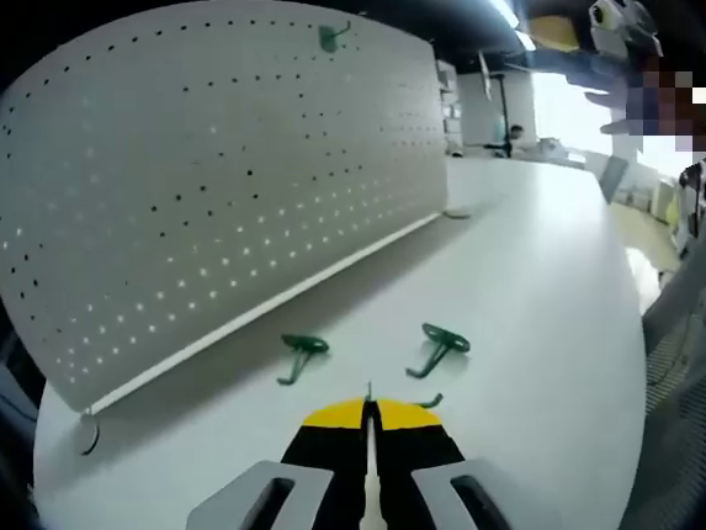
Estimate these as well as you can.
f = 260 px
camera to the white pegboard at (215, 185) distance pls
21.9cm.
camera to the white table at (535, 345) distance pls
17.6cm.
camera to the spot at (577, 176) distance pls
93.5cm.
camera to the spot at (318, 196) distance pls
30.6cm.
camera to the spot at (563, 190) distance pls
66.1cm.
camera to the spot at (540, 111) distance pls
325.6cm.
